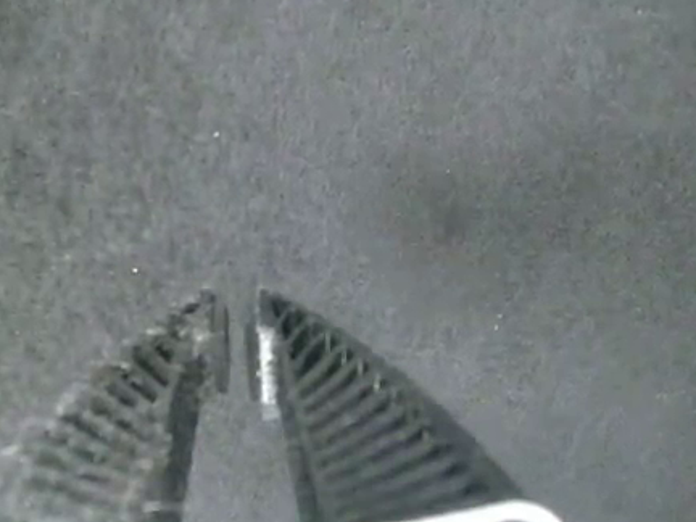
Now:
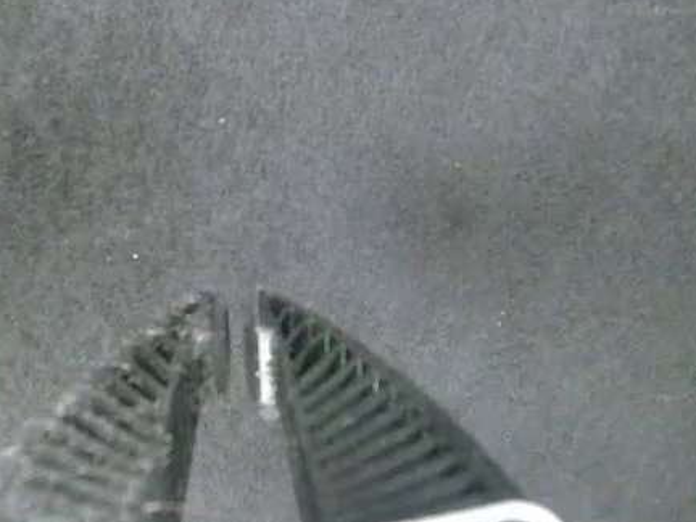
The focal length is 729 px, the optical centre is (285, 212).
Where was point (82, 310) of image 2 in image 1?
[85, 323]
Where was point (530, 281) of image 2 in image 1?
[525, 283]
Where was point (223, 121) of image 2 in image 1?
[217, 135]
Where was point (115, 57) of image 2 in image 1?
[110, 75]
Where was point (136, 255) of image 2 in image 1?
[136, 269]
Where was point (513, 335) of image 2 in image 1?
[510, 338]
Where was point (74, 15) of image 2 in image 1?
[70, 36]
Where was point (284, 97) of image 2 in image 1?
[276, 110]
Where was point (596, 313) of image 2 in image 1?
[592, 314]
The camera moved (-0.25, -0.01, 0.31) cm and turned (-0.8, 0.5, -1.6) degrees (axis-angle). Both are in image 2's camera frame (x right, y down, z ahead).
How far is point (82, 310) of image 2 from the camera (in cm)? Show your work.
Match in image 1: (85, 323)
Lens distortion: small
Corrected for the turn = (85, 323) rotated by (0.8, -0.5, 1.6) degrees = (76, 307)
Shift in x = 76 - 82 = -6 px, too small to triangulate
Depth: about 17.6 cm
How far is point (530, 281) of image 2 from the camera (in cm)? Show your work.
Match in image 1: (525, 283)
Lens distortion: small
Corrected for the turn = (525, 283) rotated by (0.8, -0.5, 1.6) degrees = (516, 279)
Shift in x = 516 - 530 = -14 px
Pixels from centre = 516 - 285 = 231 px
Depth = (focal length * move right - pixels from centre * move ahead) / shift = (729 * (-0.25) - 231 * 0.31) / (-14) = (-182.25 - 71.61) / (-14) = -253.86 / (-14) = 18.1 cm
